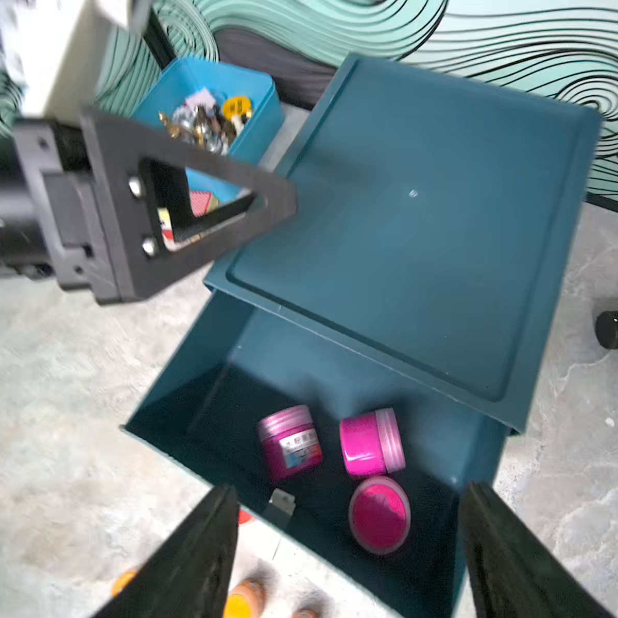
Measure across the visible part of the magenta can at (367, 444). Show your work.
Physical size ≈ 3.6 cm
Opposite edges: (342, 450), (400, 437)
Size in pixels = √((400 − 342)² + (450 − 437)²) = 59 px
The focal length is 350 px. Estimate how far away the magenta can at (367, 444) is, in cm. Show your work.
Depth = focal length × physical size ÷ size in pixels = 350 × 3.6 ÷ 59 = 21.4 cm
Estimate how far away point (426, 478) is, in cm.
27.8
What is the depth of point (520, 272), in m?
0.19
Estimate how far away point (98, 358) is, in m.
0.44
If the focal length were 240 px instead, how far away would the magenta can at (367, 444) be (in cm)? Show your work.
Depth = focal length × physical size ÷ size in pixels = 240 × 3.6 ÷ 59 = 14.6 cm
